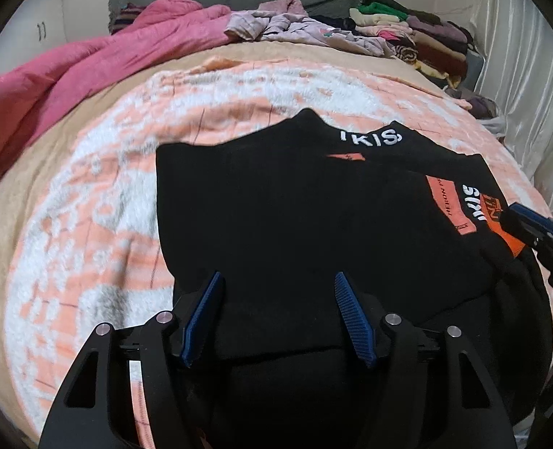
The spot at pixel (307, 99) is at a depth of 28 centimeters.
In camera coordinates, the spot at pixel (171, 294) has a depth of 13 centimeters.
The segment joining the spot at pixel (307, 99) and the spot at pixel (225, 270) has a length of 27 centimeters.
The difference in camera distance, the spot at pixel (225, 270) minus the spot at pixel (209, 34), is -43 centimeters.
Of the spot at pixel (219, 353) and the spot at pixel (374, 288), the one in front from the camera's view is the spot at pixel (219, 353).
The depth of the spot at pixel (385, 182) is 17 centimeters.
